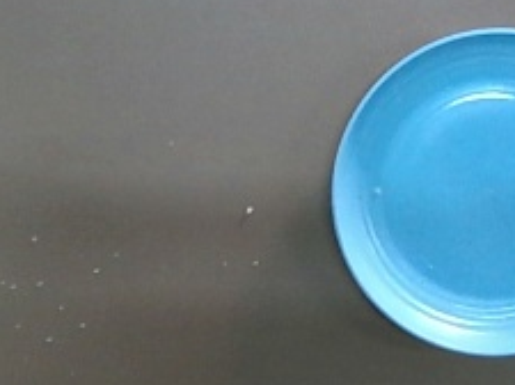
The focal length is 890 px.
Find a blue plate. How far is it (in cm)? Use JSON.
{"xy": [495, 189], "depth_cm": 54.7}
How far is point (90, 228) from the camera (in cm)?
55.1
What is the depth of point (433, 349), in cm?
56.2
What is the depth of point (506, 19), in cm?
54.5
